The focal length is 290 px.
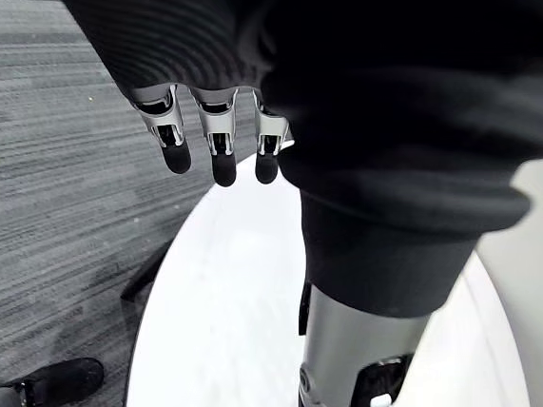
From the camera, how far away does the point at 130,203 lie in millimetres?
691

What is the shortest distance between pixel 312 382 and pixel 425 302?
42 mm

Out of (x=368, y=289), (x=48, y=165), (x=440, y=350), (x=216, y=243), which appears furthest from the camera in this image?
(x=48, y=165)

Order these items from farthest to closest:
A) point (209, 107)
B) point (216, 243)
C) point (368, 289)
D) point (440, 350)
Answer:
point (440, 350), point (216, 243), point (209, 107), point (368, 289)

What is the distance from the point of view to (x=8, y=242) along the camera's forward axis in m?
0.55

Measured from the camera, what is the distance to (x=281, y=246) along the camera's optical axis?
35.6 centimetres

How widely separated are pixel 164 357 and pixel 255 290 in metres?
0.11

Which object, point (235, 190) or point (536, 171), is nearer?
point (235, 190)

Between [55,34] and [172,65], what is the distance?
95.5 cm

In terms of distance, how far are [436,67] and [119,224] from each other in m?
0.72

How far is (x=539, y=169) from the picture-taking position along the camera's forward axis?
561 mm

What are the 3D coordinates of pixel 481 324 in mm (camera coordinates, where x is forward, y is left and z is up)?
(537, -409, -236)

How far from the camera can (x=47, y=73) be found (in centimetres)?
72.2

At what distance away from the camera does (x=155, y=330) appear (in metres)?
0.24

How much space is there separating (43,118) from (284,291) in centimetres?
69.8

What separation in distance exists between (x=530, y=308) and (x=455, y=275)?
836 mm

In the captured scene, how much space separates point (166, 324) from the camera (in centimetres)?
25.3

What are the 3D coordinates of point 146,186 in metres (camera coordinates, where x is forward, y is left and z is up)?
(0.725, 0.309, 0.040)

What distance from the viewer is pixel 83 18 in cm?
7.1

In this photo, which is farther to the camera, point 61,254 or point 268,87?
point 61,254

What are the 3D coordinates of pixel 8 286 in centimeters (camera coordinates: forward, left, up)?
(53.0, 48.2, -15.3)

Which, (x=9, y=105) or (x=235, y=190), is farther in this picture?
(x=9, y=105)

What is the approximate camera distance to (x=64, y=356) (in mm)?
531
